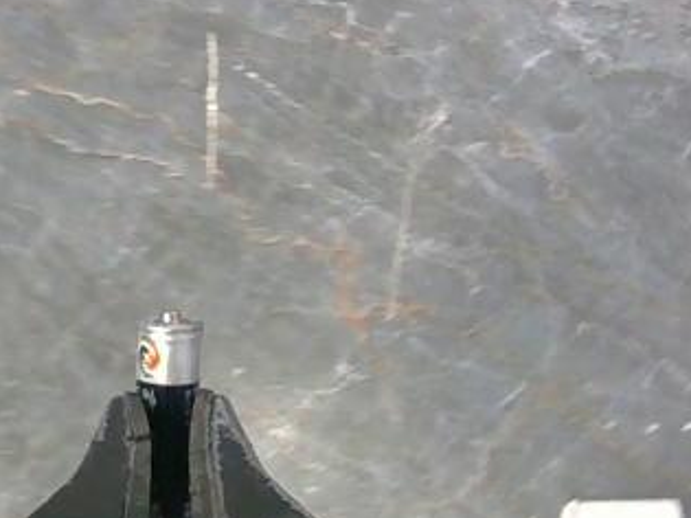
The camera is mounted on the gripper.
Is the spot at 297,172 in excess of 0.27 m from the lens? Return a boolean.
True

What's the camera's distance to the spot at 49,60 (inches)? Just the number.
16.0

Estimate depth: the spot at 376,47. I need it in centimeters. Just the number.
38.3

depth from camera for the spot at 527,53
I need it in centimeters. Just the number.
37.2

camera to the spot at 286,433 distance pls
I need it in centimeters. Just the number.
33.5

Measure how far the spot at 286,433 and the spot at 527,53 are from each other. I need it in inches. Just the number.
6.6

